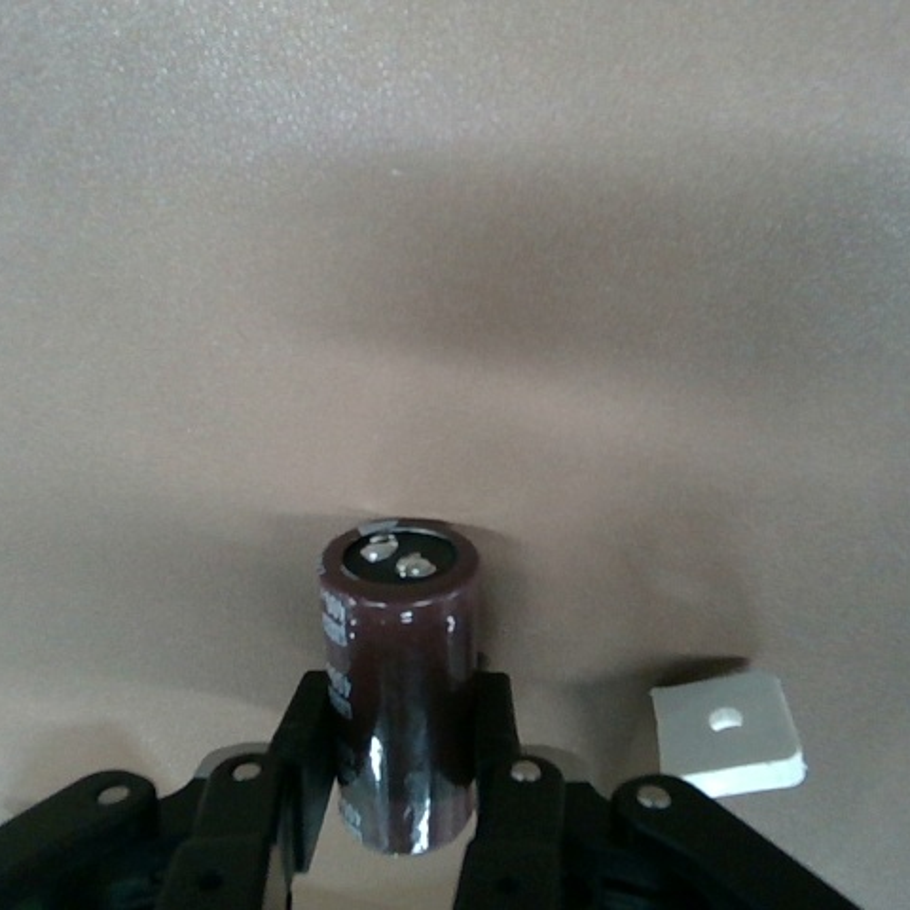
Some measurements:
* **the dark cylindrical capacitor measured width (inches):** 1.0
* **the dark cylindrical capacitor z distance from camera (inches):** 5.2
